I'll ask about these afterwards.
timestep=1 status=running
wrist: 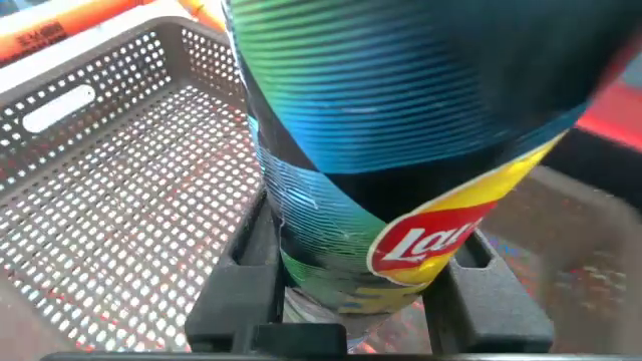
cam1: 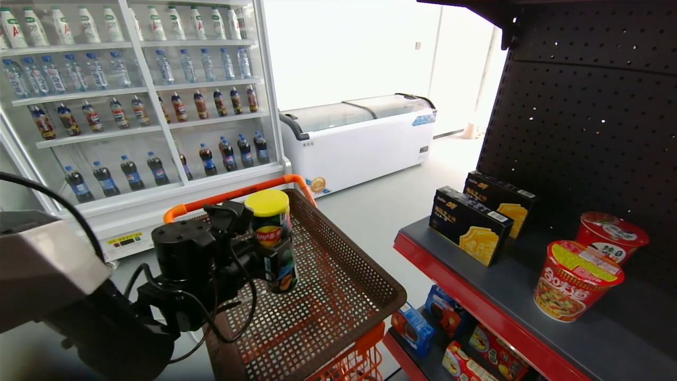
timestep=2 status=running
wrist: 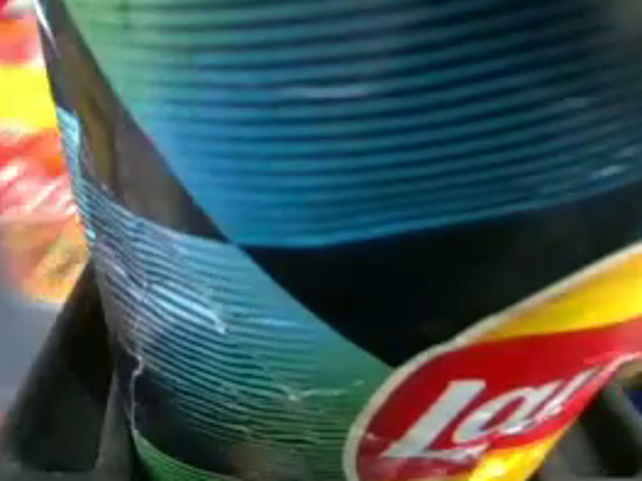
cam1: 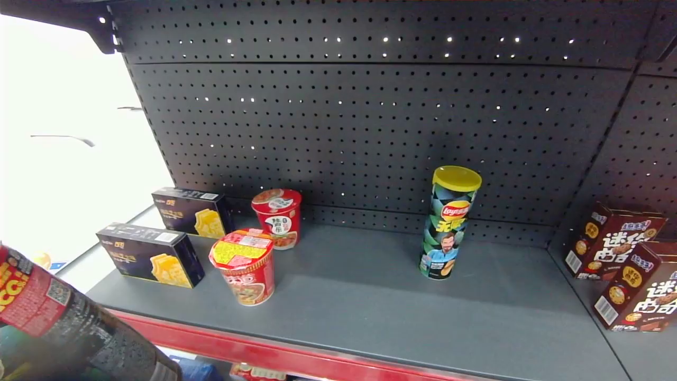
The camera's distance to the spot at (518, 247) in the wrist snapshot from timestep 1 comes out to 311 millimetres.
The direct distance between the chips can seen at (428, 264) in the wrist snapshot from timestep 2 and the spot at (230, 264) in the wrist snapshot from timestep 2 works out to 13 millimetres.
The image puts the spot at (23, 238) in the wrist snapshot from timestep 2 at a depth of 320 millimetres.
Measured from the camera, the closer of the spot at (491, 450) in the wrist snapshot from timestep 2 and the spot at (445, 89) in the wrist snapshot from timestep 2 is the spot at (445, 89) in the wrist snapshot from timestep 2.
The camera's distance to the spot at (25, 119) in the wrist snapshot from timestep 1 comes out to 323 millimetres.
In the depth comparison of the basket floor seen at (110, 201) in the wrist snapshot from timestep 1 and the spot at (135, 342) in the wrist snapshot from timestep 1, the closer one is the spot at (135, 342) in the wrist snapshot from timestep 1.
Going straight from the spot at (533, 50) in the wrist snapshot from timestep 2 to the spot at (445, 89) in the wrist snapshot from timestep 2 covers 4 millimetres.
